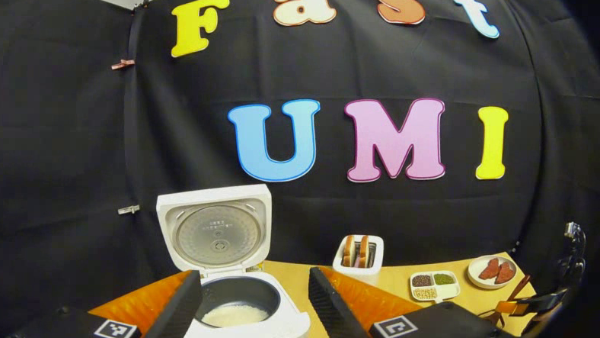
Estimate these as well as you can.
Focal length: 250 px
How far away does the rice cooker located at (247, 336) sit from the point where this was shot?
0.311m
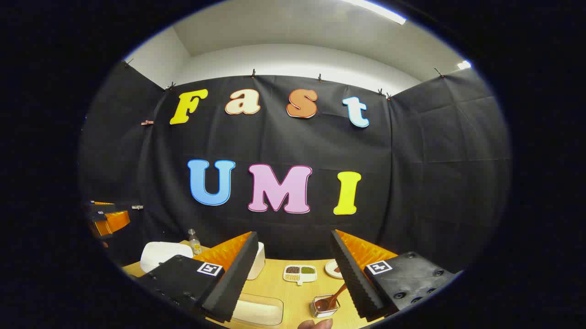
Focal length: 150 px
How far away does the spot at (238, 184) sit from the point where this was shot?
0.823m
